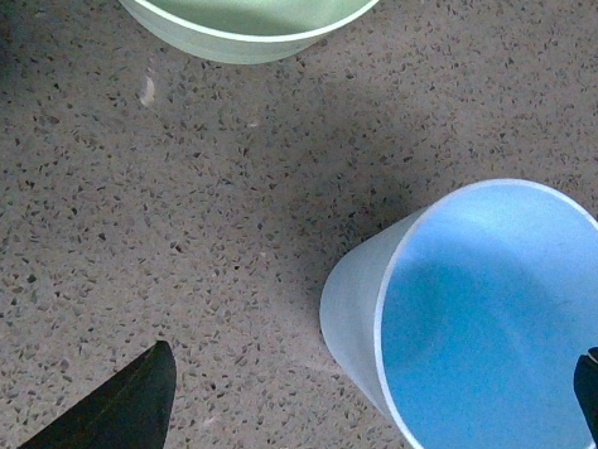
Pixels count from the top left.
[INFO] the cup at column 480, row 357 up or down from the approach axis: Down.
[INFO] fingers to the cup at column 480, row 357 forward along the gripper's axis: 2 inches.
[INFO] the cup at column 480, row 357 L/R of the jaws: Right.
